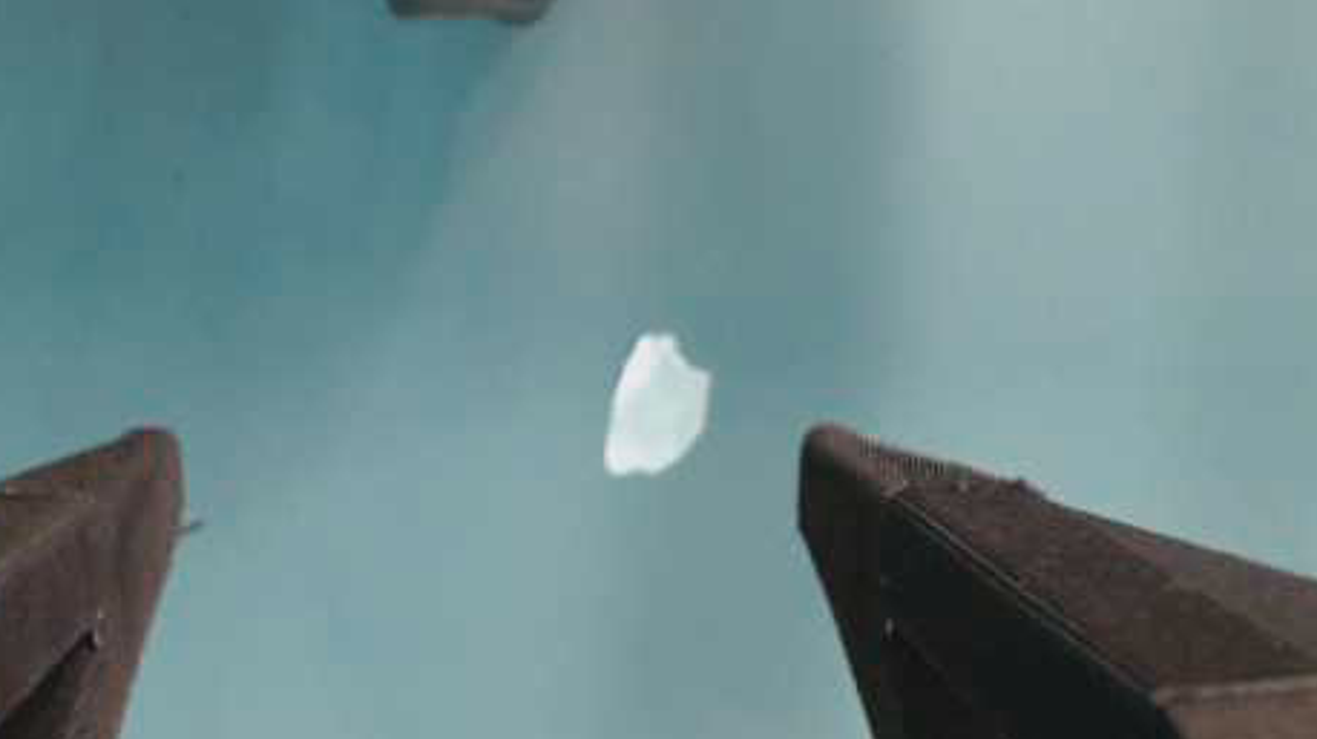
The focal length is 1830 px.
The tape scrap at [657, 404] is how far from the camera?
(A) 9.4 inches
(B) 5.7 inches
A
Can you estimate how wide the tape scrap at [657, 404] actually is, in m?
0.013 meters
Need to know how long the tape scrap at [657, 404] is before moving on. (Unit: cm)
1.8 centimeters
